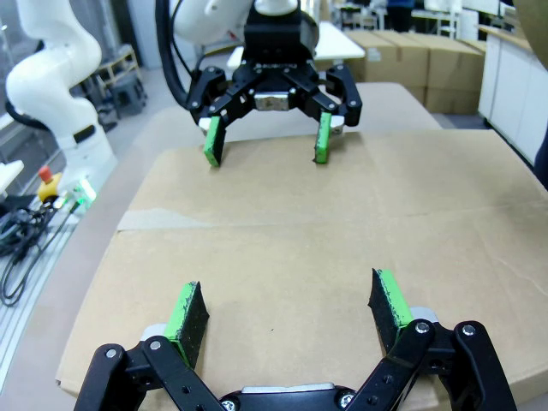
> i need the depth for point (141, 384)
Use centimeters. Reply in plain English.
The camera is separated from point (141, 384) by 9.2 cm.
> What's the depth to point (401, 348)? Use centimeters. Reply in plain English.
The depth of point (401, 348) is 8.4 cm.
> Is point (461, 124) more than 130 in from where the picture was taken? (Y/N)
N.
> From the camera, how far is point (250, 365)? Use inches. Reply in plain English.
The camera sees point (250, 365) at a depth of 5.1 in.
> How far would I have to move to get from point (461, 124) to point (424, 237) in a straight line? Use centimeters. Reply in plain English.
The distance from point (461, 124) to point (424, 237) is 267.4 cm.
